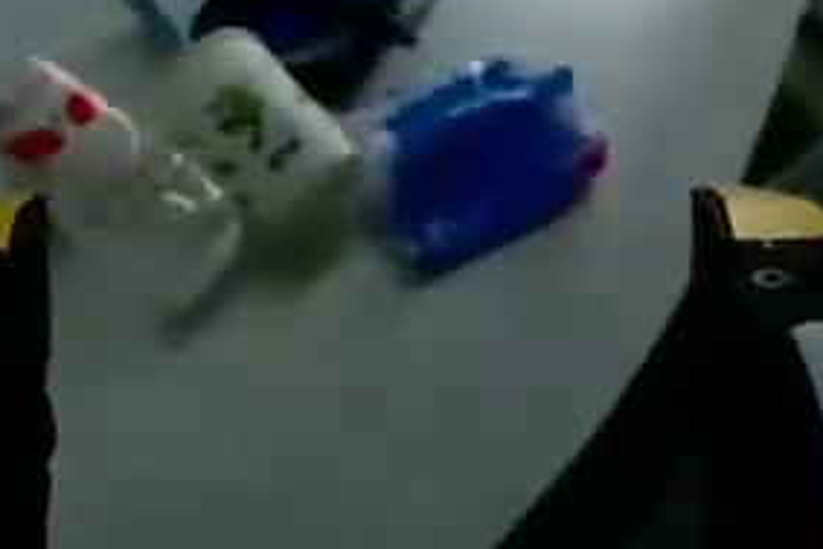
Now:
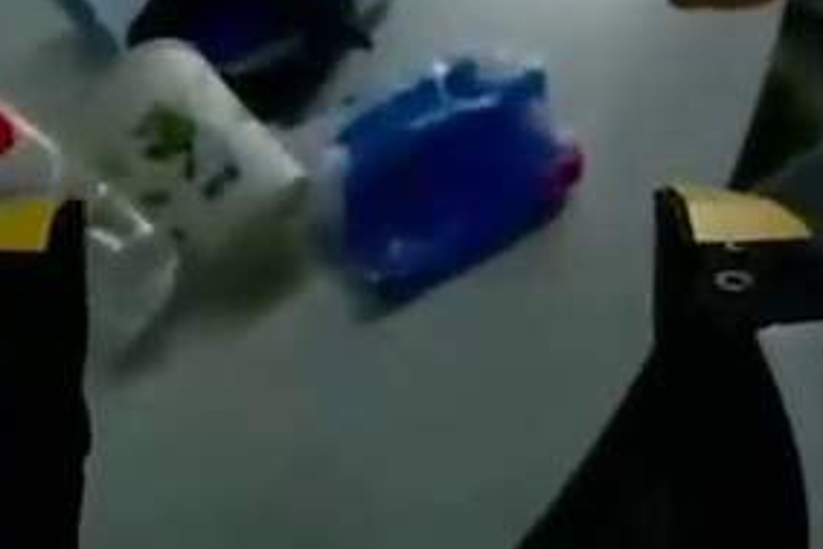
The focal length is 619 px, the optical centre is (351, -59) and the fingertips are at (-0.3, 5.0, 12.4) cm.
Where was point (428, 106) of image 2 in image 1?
[466, 97]
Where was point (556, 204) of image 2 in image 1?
[581, 191]
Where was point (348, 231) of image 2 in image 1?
[393, 208]
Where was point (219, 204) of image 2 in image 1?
[282, 175]
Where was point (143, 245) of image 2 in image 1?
[212, 210]
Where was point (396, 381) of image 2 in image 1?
[433, 345]
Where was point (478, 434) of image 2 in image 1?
[505, 395]
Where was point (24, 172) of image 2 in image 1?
[103, 144]
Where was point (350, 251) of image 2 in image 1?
[394, 226]
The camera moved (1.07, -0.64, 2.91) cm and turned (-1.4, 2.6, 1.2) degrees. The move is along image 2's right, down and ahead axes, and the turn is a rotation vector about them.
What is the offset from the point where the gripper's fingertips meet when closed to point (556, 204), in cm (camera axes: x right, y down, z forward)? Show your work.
Match in image 1: (581, 191)
Lens distortion: large, but it has little effect on this depth
With the camera's turn undone = (581, 191) rotated by (1.4, -2.6, -1.2) degrees = (552, 165)
Shift in y = 165 - 204 = -39 px
Pixels from centre = 165 - (-59) = 224 px
Depth = (focal length × move down - pixels from centre × move ahead) / shift = (619 × (-0.64) - 224 × 2.91) / (-39) = (-396.16 - 651.84) / (-39) = -1048 / (-39) = 26.9 cm
Right of the camera ≈ 10.0 cm
Down from the camera ≈ 12.8 cm
From the fingertips = (right, down, depth) - fingertips = (10.0, 12.8, 26.9) - (-0.3, 5.0, 12.4) = (10.3, 7.8, 14.5) cm
Would closing now pinch that exact spot? no
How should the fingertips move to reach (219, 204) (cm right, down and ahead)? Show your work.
Match in image 1: (282, 175)
Lens distortion: too large to triangulate
Depth ≈ 19.9 cm
Right of the camera ≈ -4.6 cm
Down from the camera ≈ 9.2 cm
From the fingertips = (right, down, depth) - fingertips = (-4.6, 9.2, 19.9) - (-0.3, 5.0, 12.4) = (-4.3, 4.2, 7.5) cm
Would closing now pinch that exact spot? no
